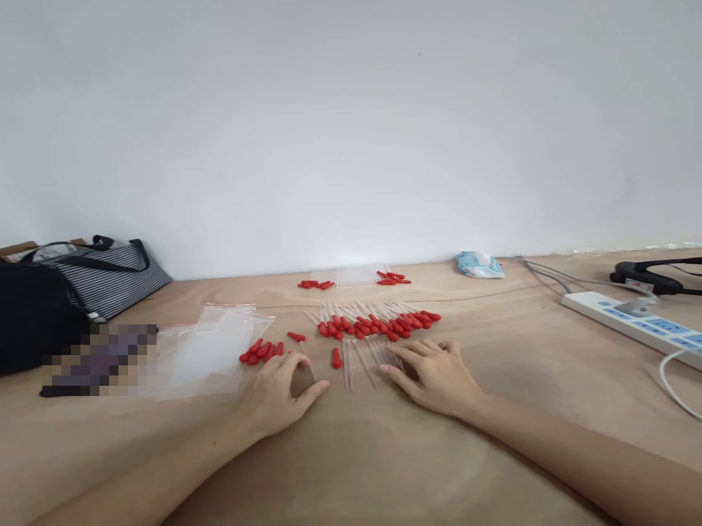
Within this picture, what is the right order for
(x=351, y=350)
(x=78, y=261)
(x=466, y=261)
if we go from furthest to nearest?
(x=466, y=261)
(x=78, y=261)
(x=351, y=350)

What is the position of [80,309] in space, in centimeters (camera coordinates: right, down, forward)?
(-54.8, 12.6, 43.3)

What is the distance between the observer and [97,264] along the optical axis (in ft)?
1.482

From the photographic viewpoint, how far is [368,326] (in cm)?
39.5

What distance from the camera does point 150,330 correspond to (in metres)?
0.440

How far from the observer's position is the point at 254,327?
0.418 meters

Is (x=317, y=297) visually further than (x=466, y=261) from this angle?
No

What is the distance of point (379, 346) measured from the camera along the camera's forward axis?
0.373m

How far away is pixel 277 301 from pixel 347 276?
21.0 cm

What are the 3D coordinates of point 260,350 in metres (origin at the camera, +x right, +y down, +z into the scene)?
(-0.143, 0.183, 0.353)

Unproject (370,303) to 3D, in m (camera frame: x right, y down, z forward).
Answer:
(0.039, 0.116, 0.500)

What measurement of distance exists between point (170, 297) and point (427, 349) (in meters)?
0.613

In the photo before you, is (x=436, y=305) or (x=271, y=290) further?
(x=271, y=290)

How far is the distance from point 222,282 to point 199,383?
37.9cm

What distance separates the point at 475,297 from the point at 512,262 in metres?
0.305

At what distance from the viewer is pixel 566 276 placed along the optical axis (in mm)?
620

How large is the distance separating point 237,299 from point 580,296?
2.386ft

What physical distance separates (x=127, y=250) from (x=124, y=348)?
0.314 meters

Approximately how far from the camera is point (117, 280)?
0.485 m

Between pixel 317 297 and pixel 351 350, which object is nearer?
pixel 351 350

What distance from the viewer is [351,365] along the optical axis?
0.337 metres

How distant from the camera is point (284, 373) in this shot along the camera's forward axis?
273mm

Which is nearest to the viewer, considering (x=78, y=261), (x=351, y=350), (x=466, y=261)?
(x=351, y=350)
